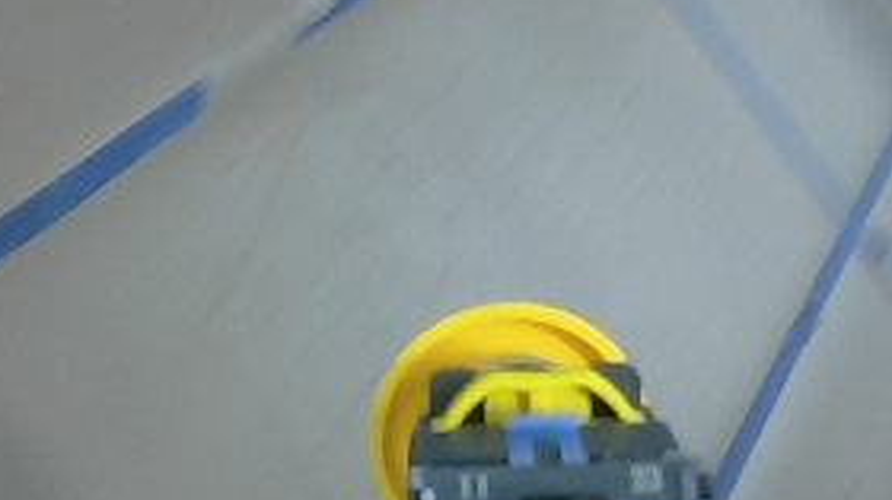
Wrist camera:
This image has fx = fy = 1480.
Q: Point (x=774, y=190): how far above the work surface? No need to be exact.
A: 0mm.
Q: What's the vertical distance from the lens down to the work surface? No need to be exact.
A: 329mm.
